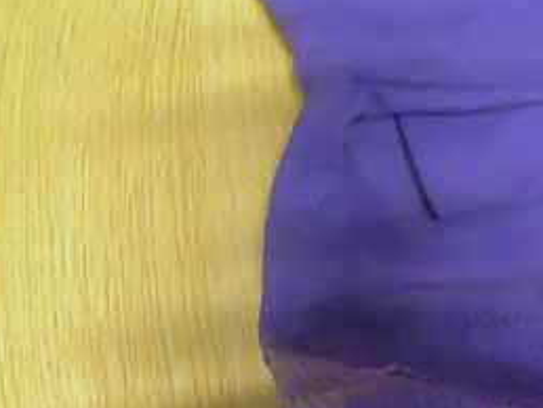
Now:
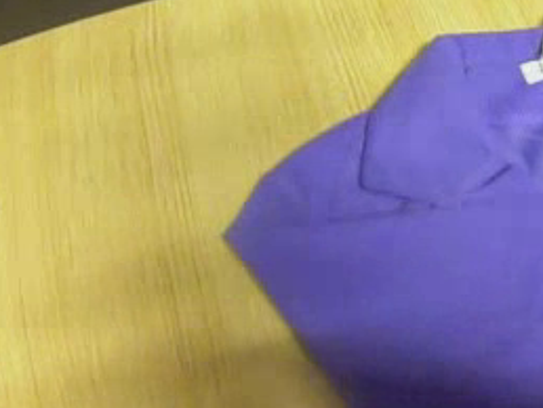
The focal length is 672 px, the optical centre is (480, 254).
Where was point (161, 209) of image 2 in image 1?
out of view
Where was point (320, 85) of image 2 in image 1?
out of view
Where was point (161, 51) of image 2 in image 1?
out of view
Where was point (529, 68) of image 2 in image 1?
out of view
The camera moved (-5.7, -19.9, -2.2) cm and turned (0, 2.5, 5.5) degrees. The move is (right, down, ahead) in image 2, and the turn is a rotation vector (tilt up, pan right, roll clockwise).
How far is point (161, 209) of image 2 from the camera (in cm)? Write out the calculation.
Same point in image 1: out of view, so can't triangulate
Depth ≈ 40.0 cm
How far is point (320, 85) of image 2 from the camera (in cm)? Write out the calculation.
Same point in image 1: out of view, so can't triangulate
Depth ≈ 44.6 cm
